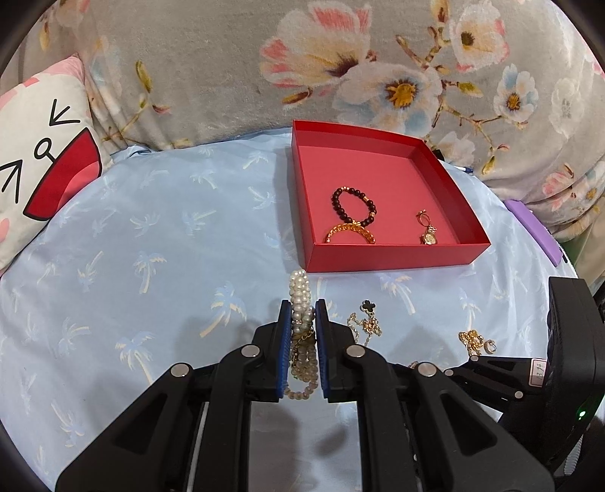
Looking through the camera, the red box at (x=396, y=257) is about 22.0 cm away.
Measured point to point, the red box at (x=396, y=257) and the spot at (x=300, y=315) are 14.2 cm apart.
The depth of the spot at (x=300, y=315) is 11.7 cm.
